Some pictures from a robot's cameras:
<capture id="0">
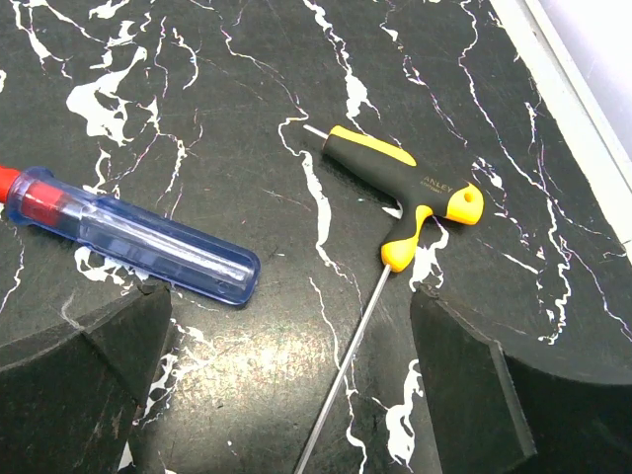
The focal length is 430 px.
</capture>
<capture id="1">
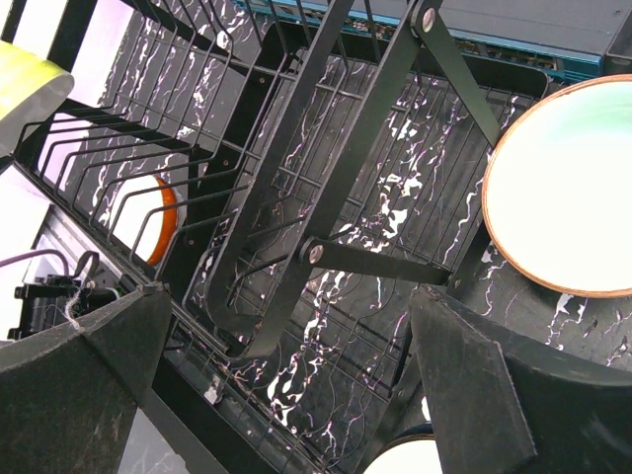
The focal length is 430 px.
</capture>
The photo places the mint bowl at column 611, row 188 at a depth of 9 inches.
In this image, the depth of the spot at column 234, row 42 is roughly 22 inches.
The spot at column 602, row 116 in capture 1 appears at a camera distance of 9 inches.
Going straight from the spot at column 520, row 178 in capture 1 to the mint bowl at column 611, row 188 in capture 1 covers 2 inches.
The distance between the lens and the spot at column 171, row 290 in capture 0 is 7 inches.
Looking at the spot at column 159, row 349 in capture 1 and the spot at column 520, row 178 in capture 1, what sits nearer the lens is the spot at column 159, row 349 in capture 1.
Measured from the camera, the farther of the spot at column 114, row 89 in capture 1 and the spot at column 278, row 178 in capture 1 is the spot at column 114, row 89 in capture 1.
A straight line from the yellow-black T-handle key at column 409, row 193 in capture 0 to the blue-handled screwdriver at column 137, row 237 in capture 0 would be 5 inches long.
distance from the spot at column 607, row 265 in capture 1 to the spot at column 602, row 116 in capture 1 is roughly 3 inches
